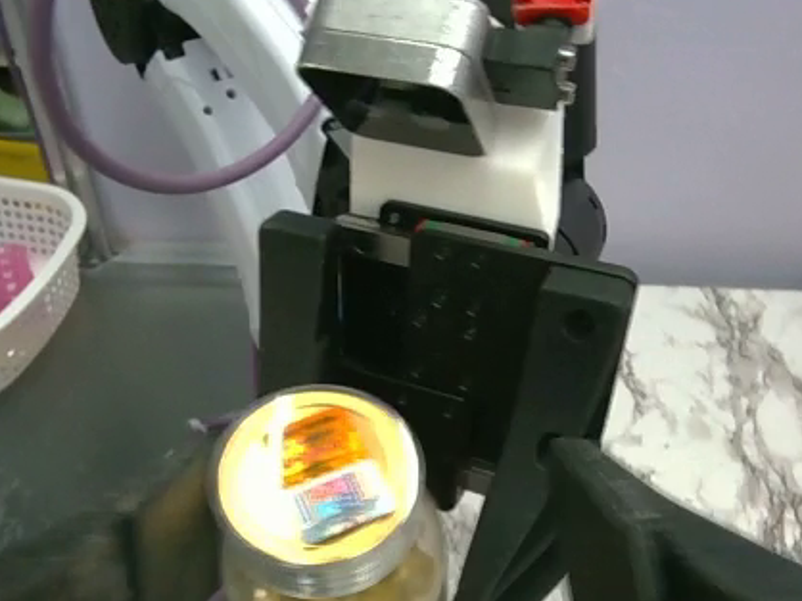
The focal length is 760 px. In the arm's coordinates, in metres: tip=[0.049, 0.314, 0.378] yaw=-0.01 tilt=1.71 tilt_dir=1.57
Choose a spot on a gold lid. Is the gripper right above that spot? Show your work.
Gold lid: pixel (309, 440)
Going straight down, the gripper lands at: (387, 451)
Error right in the image ≈ -0.015 m
Error up in the image ≈ 0.001 m
Image right, in the arm's axes = (cos(yaw), sin(yaw)) = (cos(-0.01), sin(-0.01)) = (1.000, -0.010)
Image up, in the arm's axes = (-sin(yaw), cos(yaw)) = (0.010, 1.000)
Move = error right × image right + error up × image up = -0.015 × (1.000, -0.010) + 0.001 × (0.010, 1.000) = (-0.015, 0.001) m
New position = tip + move = (0.049, 0.314) + (-0.015, 0.001) = (0.034, 0.315) m
Distance to move = √((-0.015)² + 0.001²) = 0.015 m
Lined up (within 0.02 m)? 0.015 < 0.02, so yes
